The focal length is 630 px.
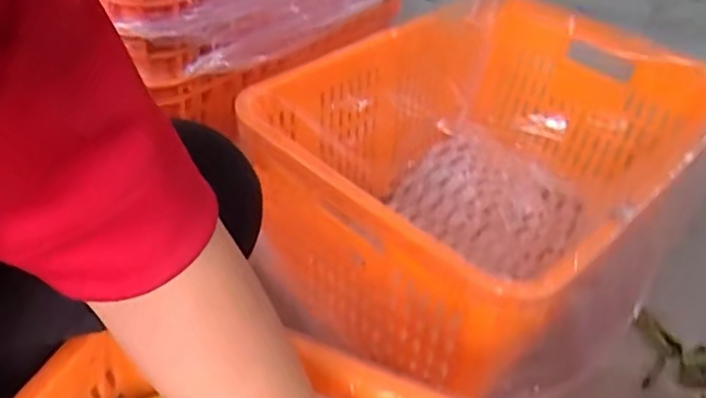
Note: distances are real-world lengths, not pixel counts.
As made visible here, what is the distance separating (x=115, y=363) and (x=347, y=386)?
0.17 meters

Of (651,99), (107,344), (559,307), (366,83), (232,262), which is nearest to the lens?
(232,262)

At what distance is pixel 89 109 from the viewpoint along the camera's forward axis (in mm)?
242

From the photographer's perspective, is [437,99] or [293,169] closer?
[293,169]

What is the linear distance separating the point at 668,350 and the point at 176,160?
0.70 meters

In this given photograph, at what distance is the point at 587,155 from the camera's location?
3.078 feet

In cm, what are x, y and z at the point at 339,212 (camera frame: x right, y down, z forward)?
(-1.3, 1.3, 59.6)

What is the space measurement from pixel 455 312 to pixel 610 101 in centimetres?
52.2

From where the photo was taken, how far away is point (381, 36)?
76.4cm

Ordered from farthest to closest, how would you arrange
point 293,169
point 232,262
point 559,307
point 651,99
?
1. point 651,99
2. point 293,169
3. point 559,307
4. point 232,262

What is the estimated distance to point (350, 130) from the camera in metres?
0.82

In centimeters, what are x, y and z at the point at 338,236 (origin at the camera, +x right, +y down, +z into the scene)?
(-1.5, 3.7, 63.2)

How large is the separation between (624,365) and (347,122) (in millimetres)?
437

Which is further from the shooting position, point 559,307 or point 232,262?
point 559,307

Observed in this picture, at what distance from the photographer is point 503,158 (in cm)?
95.0

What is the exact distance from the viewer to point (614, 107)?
926mm

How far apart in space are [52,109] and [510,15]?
0.70 meters

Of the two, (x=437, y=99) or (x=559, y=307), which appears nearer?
(x=559, y=307)

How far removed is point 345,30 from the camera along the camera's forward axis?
96.2 cm

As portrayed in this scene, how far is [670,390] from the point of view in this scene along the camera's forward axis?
29.74 inches

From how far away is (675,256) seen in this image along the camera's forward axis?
0.99 metres

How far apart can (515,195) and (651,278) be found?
19.4cm

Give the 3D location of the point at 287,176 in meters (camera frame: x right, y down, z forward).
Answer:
(-0.066, -0.022, 0.628)
